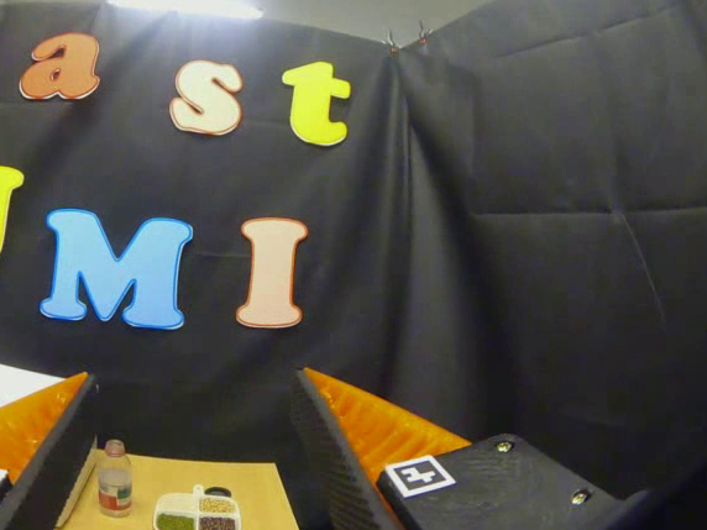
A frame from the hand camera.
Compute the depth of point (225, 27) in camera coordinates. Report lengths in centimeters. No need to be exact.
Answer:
94 cm
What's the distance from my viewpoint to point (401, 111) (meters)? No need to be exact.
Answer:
1.11 m
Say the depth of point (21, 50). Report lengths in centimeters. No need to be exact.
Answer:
63 cm
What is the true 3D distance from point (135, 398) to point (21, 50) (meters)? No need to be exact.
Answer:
1.13 m
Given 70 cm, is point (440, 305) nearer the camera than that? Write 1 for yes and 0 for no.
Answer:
0
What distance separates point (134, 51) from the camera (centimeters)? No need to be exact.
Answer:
81 cm
